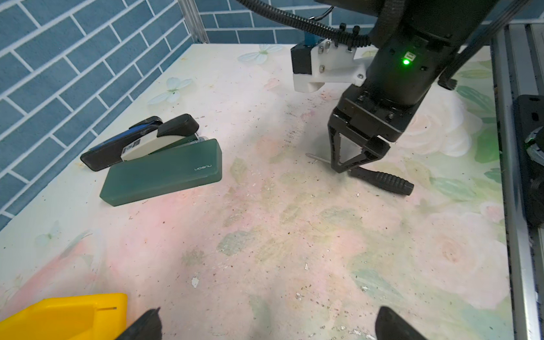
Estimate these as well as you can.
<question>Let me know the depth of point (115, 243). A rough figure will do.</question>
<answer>Around 31 cm</answer>
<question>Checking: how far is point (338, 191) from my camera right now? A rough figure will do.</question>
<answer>Around 29 cm</answer>
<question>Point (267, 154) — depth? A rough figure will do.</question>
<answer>Around 36 cm</answer>
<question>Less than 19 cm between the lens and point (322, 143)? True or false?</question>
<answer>False</answer>
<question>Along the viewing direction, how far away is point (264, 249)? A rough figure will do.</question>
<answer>Around 26 cm</answer>
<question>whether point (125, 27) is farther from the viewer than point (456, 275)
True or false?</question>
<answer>True</answer>
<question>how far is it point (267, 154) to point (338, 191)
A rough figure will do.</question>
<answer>Around 13 cm</answer>
